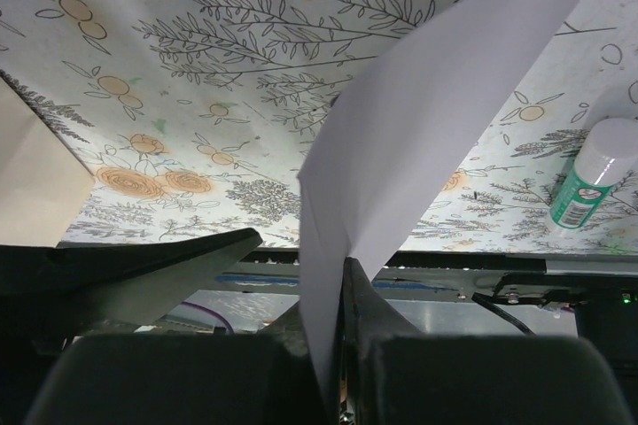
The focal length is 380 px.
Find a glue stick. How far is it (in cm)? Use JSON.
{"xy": [614, 143], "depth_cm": 14.7}
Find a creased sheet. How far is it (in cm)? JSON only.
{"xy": [418, 95], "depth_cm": 12.8}
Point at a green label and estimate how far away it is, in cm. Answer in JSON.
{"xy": [580, 197], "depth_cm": 17.6}
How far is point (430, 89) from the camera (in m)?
0.13
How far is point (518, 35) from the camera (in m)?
0.12
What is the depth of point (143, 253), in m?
0.14
